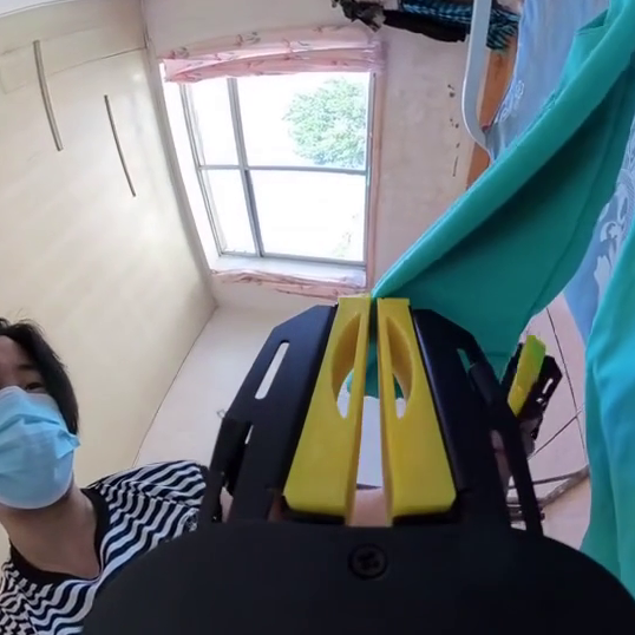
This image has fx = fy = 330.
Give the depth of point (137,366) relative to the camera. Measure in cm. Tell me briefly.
About 309 cm from the camera.

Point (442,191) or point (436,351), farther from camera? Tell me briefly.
That's point (442,191).

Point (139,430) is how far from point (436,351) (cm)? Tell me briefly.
My estimate is 380 cm.

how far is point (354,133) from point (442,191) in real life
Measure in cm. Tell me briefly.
92 cm or so.

